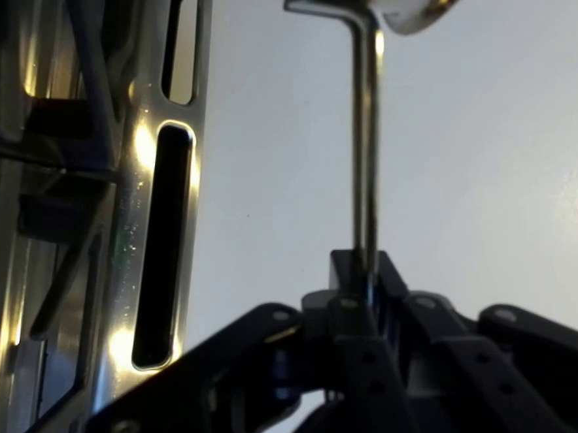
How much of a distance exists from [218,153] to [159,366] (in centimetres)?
13.7

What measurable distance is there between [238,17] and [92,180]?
0.160 m

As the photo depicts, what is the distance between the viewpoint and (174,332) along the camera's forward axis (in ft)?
0.904

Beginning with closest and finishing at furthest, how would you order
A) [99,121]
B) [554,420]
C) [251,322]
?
[554,420] < [251,322] < [99,121]

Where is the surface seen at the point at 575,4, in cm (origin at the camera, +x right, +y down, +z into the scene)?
(19.6, -14.5, 33.9)

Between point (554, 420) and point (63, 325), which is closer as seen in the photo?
point (554, 420)

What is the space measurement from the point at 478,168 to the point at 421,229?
0.058 meters

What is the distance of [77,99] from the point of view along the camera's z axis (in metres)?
0.214

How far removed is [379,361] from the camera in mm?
94

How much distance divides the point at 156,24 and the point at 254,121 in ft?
0.313

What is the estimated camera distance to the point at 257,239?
31.9 centimetres

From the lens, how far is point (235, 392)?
100 millimetres

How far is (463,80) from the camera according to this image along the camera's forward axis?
33.4cm

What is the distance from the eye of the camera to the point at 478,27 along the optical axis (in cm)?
33.4

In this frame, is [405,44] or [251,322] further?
[405,44]

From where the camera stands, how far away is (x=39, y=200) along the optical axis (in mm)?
213

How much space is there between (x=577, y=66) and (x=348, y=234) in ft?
0.642

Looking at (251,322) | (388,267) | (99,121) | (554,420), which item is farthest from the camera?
(99,121)

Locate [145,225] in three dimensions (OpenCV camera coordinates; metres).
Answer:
(-0.076, 0.005, 0.250)

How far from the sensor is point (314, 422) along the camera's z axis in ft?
0.283

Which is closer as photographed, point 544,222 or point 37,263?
point 37,263

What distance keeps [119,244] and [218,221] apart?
8.7 centimetres

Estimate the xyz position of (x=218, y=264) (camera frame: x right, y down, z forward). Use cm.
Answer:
(-4.7, 3.2, 31.3)
